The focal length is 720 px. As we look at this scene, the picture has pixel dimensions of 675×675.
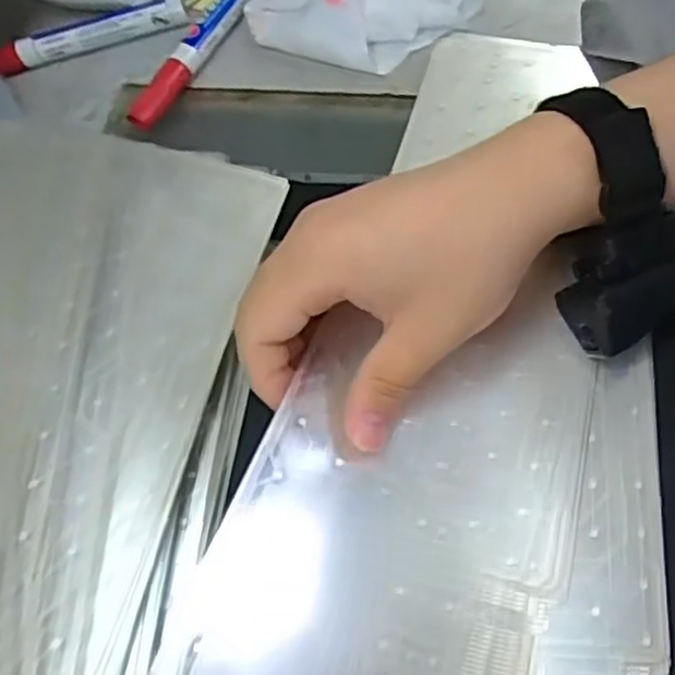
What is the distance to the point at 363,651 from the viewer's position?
0.836ft

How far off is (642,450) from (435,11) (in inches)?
11.09

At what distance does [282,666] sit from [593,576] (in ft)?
0.37

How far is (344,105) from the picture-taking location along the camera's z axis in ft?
1.35

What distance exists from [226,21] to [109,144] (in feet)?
0.41

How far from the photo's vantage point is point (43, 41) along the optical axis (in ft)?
1.56

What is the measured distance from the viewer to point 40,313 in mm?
331

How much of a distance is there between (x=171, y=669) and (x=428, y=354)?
0.431 ft

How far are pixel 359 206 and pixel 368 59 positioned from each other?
0.612 ft

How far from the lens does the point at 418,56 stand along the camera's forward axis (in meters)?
0.41

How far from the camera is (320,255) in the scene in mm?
260

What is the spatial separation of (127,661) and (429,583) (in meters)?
0.11

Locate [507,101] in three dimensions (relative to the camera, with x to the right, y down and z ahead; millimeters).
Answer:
(93, -125, 366)

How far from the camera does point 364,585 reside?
265 mm

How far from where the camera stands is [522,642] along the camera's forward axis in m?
0.25

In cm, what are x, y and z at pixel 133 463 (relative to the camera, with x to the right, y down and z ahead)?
(-7.2, 4.8, 30.4)

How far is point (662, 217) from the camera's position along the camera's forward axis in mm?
259

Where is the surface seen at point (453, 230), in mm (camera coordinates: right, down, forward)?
(44, -39, 257)
